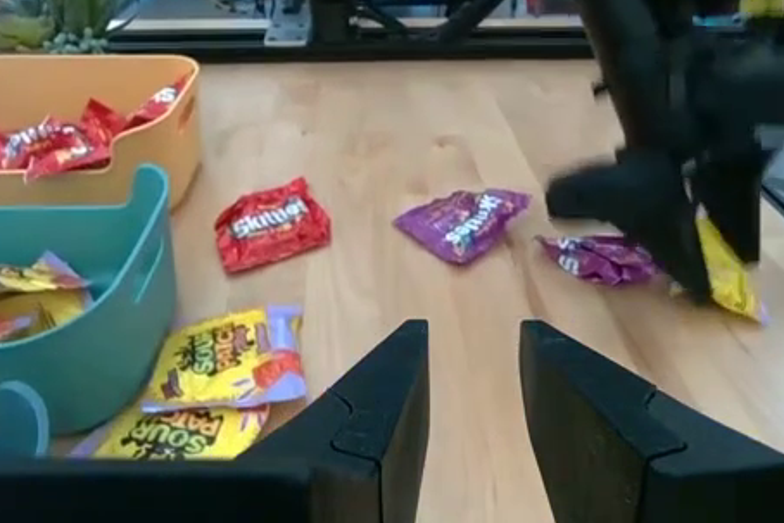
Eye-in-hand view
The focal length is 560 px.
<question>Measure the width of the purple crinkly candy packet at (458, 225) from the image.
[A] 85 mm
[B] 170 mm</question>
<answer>[A] 85 mm</answer>
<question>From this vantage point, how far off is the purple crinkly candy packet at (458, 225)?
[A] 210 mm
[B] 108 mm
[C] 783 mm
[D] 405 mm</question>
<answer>[D] 405 mm</answer>
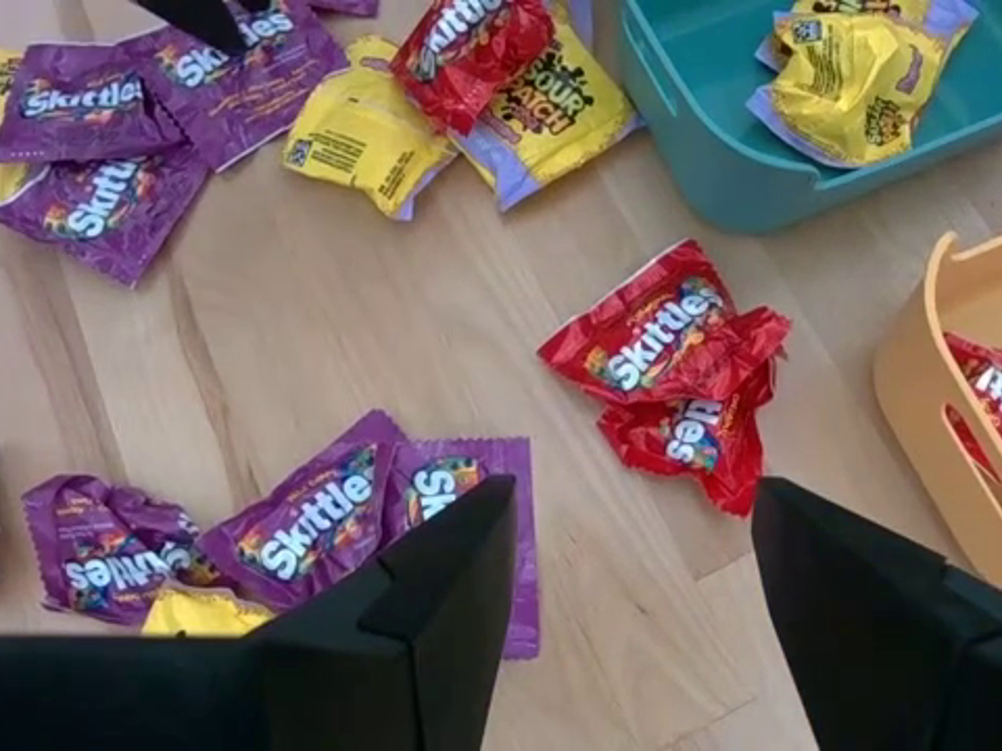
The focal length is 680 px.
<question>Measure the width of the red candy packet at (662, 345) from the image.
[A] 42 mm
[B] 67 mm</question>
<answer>[B] 67 mm</answer>
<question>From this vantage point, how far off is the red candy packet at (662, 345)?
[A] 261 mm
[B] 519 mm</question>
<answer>[A] 261 mm</answer>
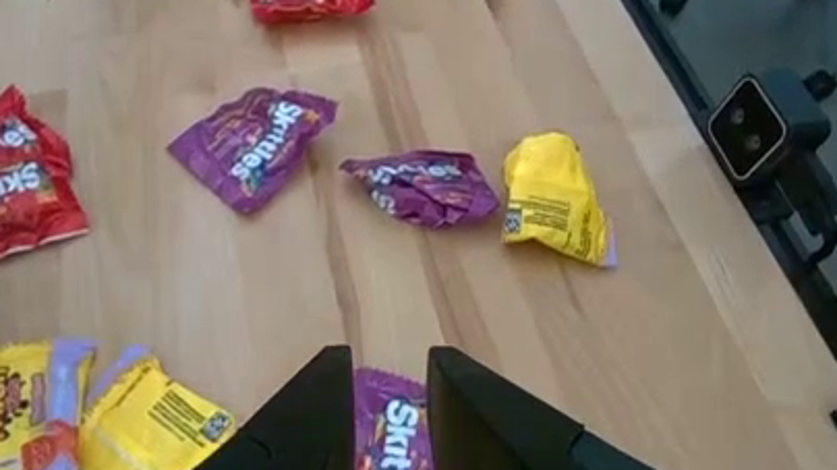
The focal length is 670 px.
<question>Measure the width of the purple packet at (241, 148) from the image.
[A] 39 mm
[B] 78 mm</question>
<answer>[B] 78 mm</answer>
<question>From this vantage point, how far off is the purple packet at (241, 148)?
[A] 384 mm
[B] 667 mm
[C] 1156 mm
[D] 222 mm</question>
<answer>[A] 384 mm</answer>
